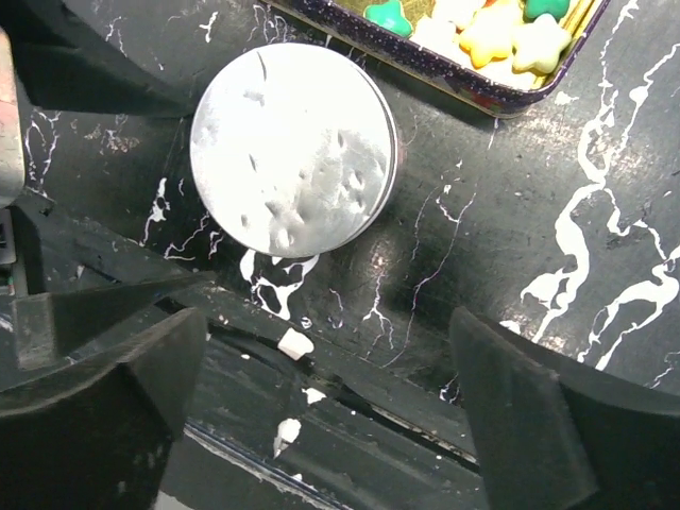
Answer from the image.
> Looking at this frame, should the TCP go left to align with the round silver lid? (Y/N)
Y
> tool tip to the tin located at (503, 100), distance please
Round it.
about 11 cm
